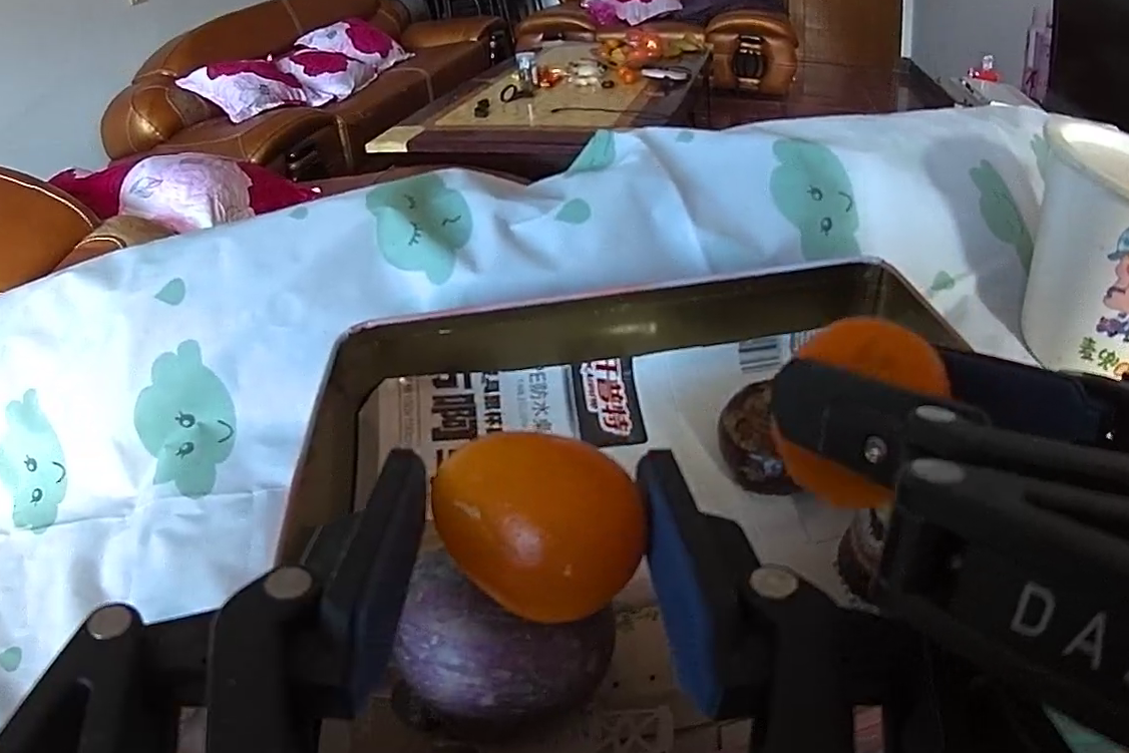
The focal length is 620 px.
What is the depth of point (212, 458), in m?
0.211
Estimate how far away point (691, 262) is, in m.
0.238
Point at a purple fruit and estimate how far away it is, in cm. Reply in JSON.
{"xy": [489, 669], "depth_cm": 10.7}
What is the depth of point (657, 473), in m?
0.106
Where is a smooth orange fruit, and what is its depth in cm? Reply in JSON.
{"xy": [539, 519], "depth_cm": 9.8}
